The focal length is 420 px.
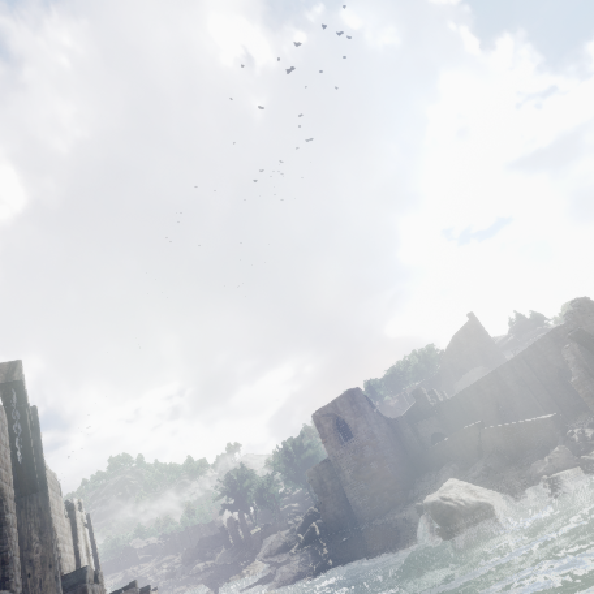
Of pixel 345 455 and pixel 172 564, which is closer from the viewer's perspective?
pixel 345 455

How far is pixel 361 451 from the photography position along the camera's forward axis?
4037 centimetres

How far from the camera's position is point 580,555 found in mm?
16104

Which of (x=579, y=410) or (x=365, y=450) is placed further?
(x=365, y=450)

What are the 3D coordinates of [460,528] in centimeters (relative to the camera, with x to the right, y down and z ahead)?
(856, 1225, 2165)

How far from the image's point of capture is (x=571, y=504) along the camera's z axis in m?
20.0

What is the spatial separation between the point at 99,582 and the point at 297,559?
4029 centimetres

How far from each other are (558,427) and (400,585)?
46.8 feet

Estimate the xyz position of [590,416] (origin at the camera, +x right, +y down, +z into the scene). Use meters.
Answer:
(22.32, 9.27, 31.94)

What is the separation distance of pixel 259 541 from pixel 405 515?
29729 millimetres

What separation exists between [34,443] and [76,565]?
23.4 m

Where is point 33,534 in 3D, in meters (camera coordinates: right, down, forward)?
(-2.50, 2.28, 3.82)

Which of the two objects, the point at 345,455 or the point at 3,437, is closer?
the point at 3,437

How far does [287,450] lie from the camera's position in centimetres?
7481

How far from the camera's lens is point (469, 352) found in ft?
255

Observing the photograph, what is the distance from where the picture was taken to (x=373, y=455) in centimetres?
3955

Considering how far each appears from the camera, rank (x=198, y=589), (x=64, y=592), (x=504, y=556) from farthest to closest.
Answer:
(x=198, y=589) > (x=504, y=556) > (x=64, y=592)

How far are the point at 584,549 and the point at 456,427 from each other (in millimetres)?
29543

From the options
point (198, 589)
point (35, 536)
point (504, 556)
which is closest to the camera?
point (35, 536)

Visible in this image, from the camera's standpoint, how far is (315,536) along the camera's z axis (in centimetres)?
4361

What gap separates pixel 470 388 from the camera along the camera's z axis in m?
44.4

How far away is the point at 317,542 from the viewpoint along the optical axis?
43.2 metres

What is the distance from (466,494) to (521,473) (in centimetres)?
612
